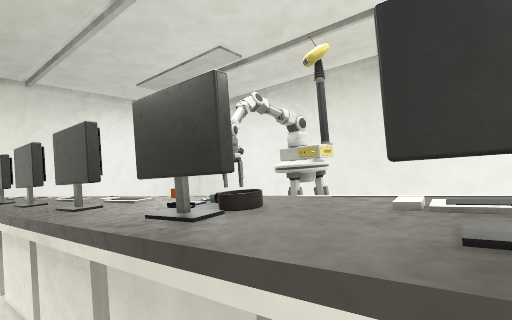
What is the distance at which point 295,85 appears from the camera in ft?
22.205

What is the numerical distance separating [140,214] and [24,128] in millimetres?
6031

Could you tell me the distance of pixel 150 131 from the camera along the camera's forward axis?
1131 mm

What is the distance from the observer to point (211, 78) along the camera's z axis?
0.908 meters

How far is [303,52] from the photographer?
17.038ft

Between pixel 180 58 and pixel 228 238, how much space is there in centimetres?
501.1

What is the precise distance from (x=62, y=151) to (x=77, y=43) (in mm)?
3140

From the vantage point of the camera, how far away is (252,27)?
4.115 metres

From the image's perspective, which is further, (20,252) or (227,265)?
(20,252)

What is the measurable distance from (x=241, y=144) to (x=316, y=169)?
6.397 m

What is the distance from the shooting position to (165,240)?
70.4 centimetres

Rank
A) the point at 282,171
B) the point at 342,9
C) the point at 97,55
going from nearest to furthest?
the point at 282,171 → the point at 342,9 → the point at 97,55

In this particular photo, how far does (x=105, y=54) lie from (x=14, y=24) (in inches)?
48.21

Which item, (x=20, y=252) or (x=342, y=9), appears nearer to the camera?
(x=20, y=252)

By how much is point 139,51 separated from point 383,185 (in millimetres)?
5367

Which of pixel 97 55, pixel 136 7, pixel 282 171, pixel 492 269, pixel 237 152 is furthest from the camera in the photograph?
pixel 97 55

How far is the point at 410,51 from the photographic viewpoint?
55.9 centimetres

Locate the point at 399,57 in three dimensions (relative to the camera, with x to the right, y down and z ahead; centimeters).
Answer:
(30.7, -21.9, 57.1)

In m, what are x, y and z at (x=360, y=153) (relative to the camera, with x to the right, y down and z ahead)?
(2.299, -0.143, 5.867)

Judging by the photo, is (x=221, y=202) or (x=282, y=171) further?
(x=282, y=171)

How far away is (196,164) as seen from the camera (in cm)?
96.4

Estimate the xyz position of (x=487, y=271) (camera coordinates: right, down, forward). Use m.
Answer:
(0.326, 0.157, 0.376)

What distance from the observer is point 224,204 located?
3.675 ft
